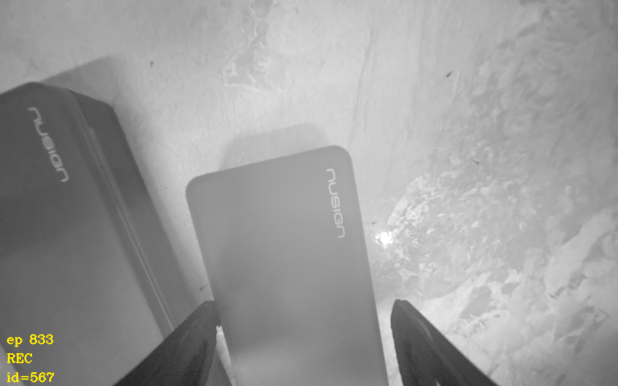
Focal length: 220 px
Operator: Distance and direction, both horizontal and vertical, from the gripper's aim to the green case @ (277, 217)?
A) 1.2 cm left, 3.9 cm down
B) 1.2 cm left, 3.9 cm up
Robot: B
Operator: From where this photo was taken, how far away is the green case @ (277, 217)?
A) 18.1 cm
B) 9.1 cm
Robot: B
